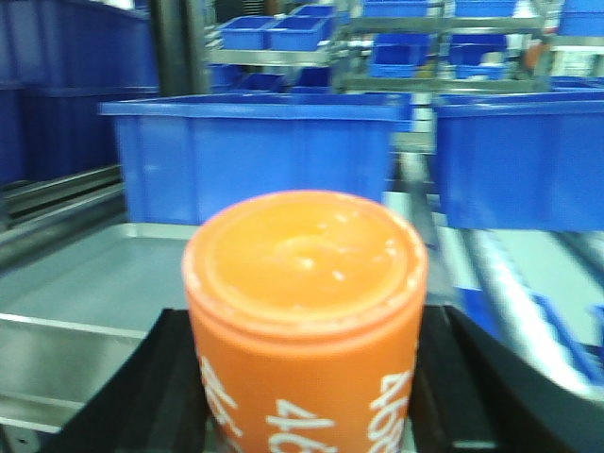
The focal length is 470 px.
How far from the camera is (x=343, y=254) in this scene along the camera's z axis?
0.09 meters

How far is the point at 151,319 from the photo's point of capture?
38.9cm

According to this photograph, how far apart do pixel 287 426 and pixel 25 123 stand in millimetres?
918

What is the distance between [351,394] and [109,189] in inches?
30.65

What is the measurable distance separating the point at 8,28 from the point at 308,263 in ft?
2.92

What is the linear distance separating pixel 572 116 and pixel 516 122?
6.5 centimetres

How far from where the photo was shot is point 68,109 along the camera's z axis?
0.84m

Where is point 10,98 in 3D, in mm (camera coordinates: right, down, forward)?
(-490, -190, 790)

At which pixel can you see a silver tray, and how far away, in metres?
(86, 284), 0.451 metres

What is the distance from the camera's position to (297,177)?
547 mm

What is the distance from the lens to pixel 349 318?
73 millimetres

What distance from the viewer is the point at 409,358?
3.37 inches

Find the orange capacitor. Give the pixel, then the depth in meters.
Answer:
(304,284), 0.080 meters

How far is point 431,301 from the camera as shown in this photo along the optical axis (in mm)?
390

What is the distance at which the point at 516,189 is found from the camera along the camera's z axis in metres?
0.63

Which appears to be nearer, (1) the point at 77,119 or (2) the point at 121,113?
(2) the point at 121,113

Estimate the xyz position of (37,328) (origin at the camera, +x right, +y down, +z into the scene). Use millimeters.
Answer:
(-191, 85, 339)

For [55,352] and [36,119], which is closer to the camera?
[55,352]
